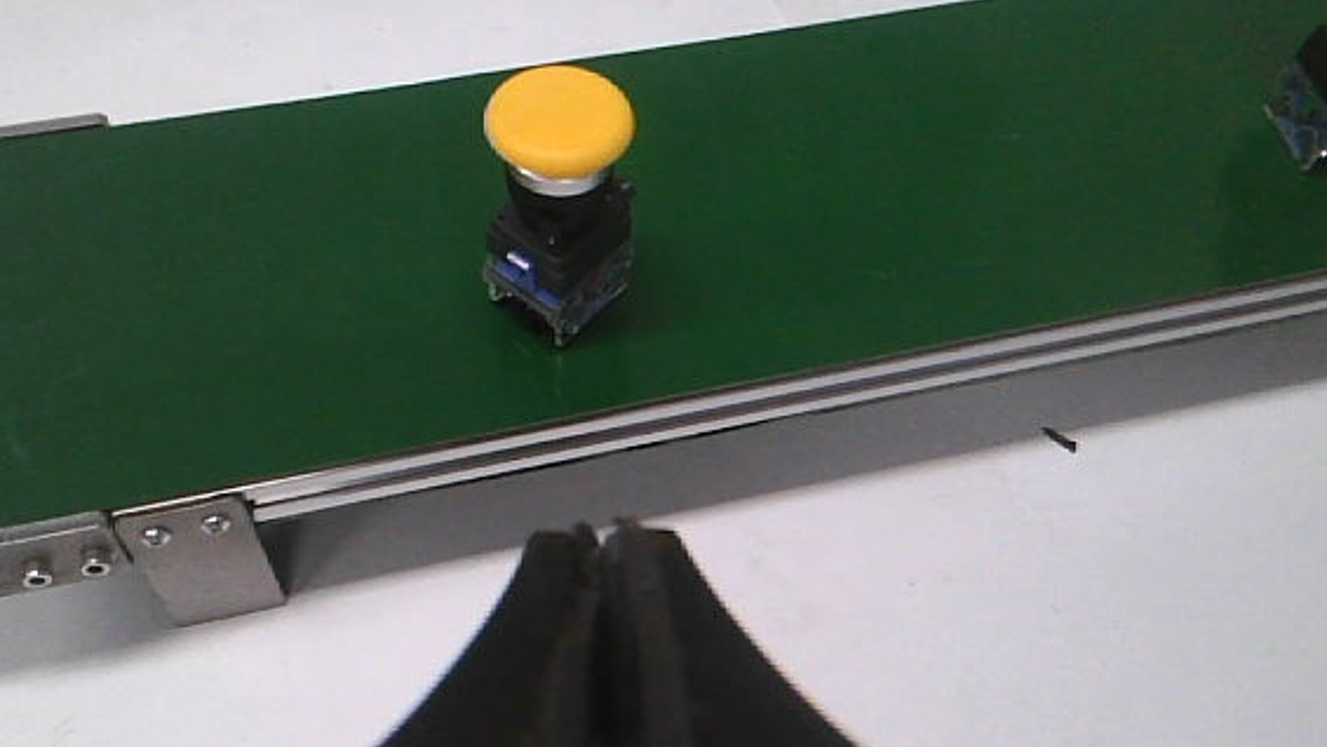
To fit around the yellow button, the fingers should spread 3.7 centimetres.
